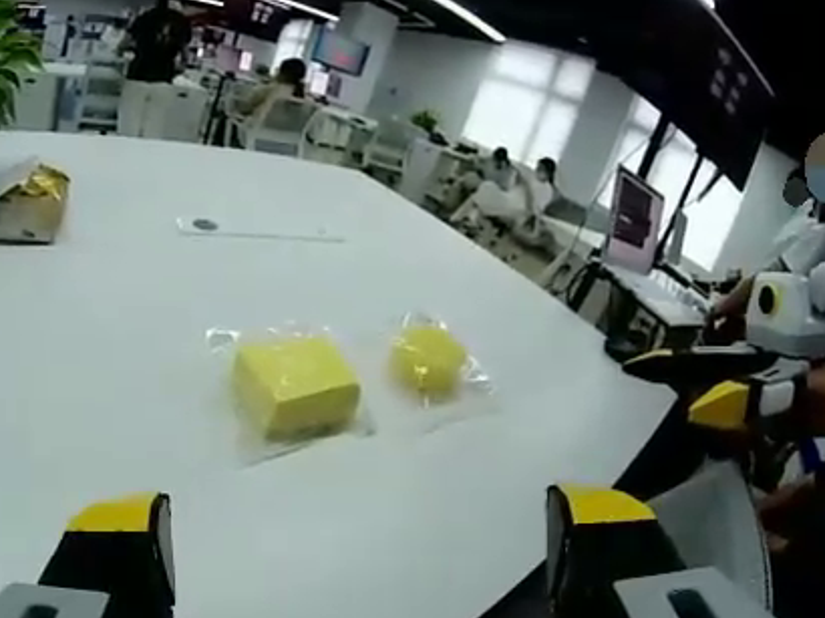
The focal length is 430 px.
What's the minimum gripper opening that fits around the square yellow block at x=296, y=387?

4 inches.

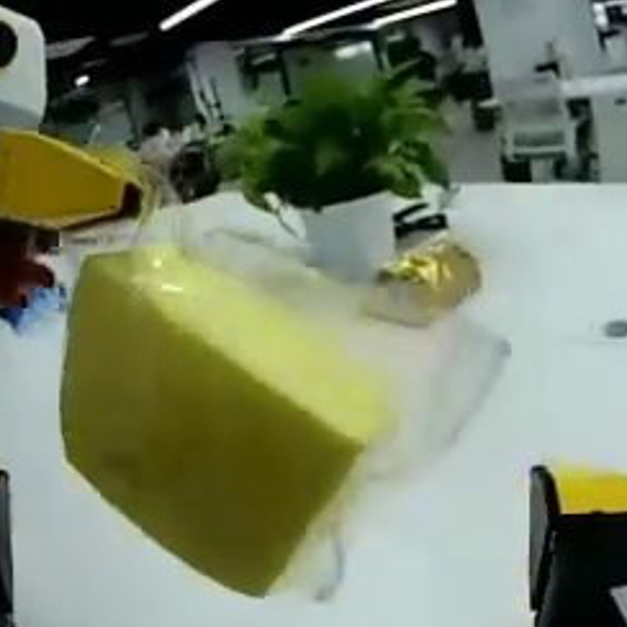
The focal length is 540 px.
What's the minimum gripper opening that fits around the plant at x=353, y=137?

7 inches.

